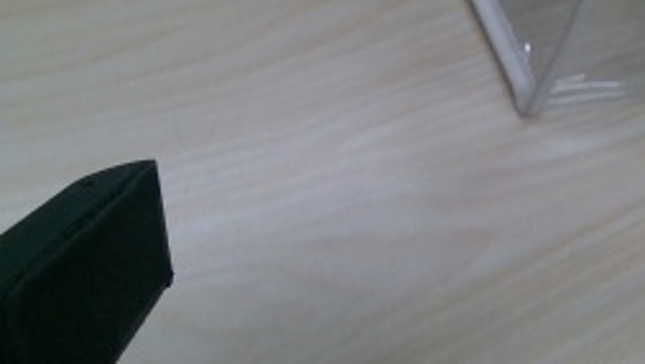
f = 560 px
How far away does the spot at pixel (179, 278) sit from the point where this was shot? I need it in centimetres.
About 20.0 centimetres from the camera.
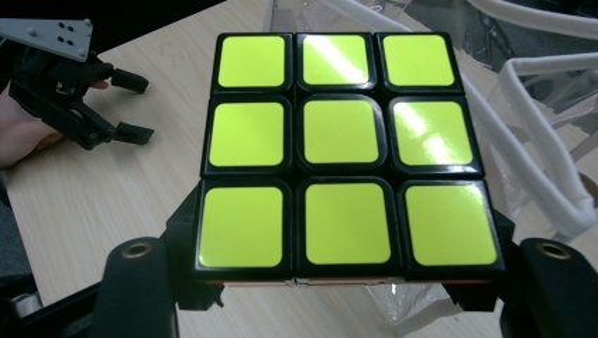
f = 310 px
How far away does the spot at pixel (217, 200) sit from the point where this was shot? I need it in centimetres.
About 6.9 centimetres from the camera.
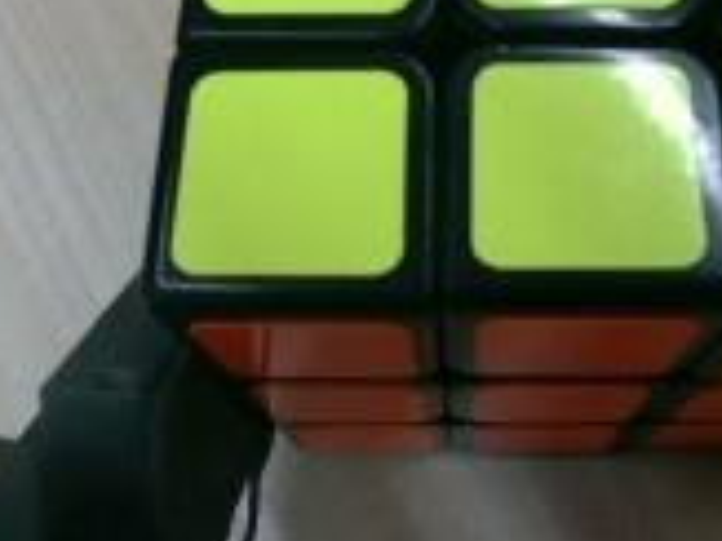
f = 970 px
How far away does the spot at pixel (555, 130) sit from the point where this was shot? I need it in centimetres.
About 6.0 centimetres from the camera.
